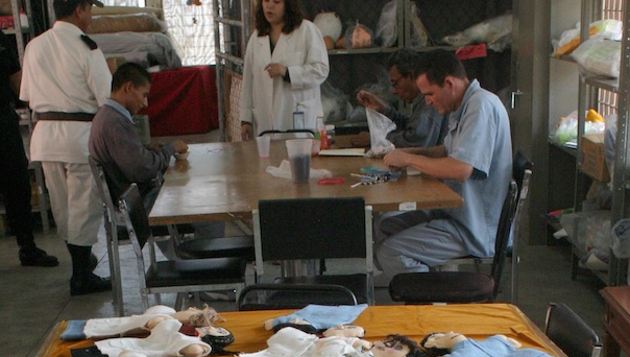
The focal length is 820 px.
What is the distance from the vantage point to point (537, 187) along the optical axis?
5249mm

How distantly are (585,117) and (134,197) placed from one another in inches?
103

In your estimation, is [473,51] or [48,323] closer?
[48,323]

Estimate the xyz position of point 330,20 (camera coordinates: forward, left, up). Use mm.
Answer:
(5753, -105, 1100)

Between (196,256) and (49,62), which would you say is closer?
(196,256)

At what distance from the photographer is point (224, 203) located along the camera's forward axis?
318 centimetres

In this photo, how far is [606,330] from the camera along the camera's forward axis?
10.3 feet

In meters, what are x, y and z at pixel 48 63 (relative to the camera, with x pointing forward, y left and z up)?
(4.53, 1.46, 0.63)

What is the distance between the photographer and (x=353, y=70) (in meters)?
6.11

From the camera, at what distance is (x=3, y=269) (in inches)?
209

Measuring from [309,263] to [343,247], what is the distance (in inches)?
24.8

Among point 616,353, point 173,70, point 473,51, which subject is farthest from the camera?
point 173,70

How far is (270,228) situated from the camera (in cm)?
296

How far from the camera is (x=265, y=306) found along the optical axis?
2808 mm

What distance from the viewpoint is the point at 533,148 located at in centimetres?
518

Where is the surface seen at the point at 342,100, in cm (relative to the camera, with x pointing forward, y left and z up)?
(586, -20, 55)

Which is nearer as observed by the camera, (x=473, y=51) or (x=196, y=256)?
(x=196, y=256)

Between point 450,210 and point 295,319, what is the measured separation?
1.53m

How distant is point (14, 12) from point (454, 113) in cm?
360

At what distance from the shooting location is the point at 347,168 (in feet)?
12.4

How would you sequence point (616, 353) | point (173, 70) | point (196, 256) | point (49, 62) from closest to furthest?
point (616, 353) < point (196, 256) < point (49, 62) < point (173, 70)

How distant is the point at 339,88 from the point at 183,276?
3.04 metres

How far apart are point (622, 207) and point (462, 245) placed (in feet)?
3.21
